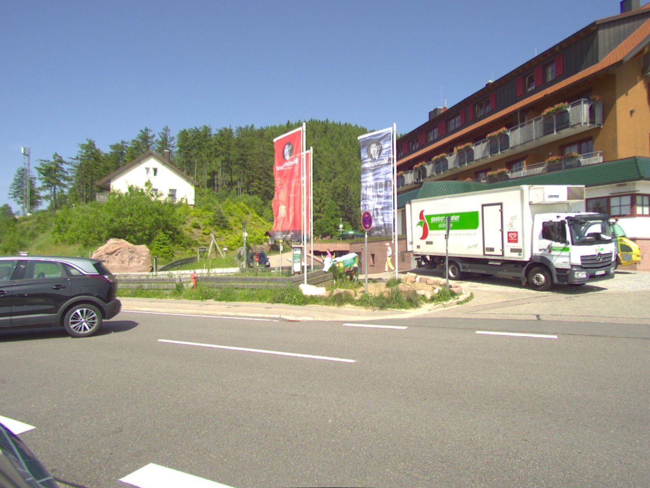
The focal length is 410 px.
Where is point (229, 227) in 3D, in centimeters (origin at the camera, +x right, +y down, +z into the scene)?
(-1149, -188, 4895)

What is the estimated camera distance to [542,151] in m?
27.8

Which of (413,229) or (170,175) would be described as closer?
(413,229)

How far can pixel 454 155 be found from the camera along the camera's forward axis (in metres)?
34.8

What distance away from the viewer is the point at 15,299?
757cm

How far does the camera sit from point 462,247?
16970 mm

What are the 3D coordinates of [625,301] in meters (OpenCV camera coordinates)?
(8.38, 1.57, 11.15)

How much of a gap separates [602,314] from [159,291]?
49.2 feet

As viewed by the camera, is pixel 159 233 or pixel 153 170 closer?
pixel 159 233

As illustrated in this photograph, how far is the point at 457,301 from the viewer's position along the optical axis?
40.5 feet

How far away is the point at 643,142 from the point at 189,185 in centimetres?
4834

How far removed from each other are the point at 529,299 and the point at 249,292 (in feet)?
30.3

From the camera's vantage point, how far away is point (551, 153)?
27.1 m

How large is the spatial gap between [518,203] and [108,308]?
13137mm

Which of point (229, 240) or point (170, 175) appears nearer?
point (229, 240)

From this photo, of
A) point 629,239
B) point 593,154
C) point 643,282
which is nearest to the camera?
point 643,282

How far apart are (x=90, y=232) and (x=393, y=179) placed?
28.3 m

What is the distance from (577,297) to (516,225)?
325cm

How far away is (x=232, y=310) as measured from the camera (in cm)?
1236

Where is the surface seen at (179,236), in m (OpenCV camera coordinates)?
(-14.18, -0.70, 39.83)

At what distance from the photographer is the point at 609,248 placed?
1335cm

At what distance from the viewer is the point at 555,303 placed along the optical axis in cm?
1149

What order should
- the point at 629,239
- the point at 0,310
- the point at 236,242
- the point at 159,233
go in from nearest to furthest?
the point at 0,310, the point at 629,239, the point at 159,233, the point at 236,242
